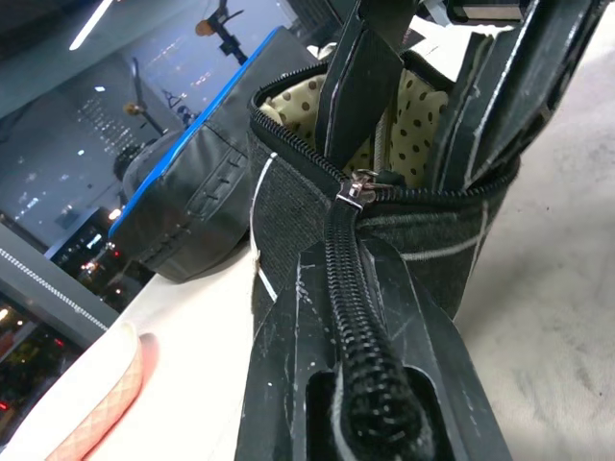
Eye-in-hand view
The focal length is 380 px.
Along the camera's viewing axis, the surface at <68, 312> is 29.5 in out.
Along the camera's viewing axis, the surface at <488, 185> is 3.7 in out.
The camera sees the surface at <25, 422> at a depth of 13.6 in.
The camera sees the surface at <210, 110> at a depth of 15.9 in.
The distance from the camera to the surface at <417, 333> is 2.5 in.
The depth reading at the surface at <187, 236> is 15.5 in.
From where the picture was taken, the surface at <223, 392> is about 9.5 in away.
